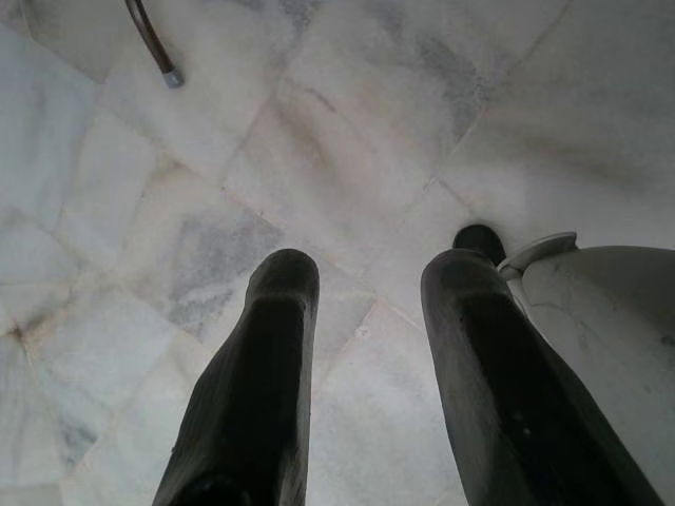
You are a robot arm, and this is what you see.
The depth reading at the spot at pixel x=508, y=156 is 57 cm.
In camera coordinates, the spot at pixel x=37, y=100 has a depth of 73 cm.
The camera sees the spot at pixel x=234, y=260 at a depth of 67 cm.
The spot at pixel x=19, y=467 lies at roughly 83 cm from the camera.
